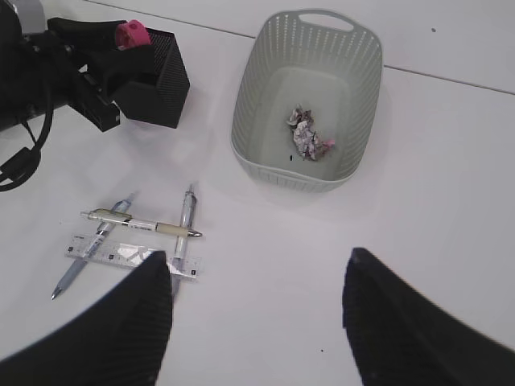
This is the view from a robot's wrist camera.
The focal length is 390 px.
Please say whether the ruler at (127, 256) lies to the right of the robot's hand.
No
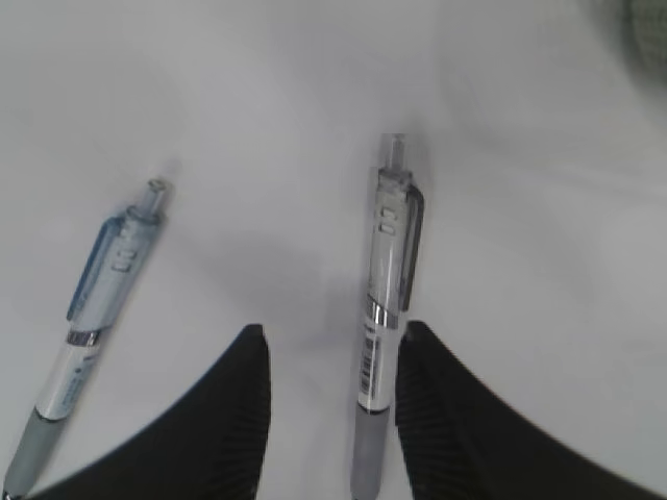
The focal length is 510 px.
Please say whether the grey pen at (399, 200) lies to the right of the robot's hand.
Yes
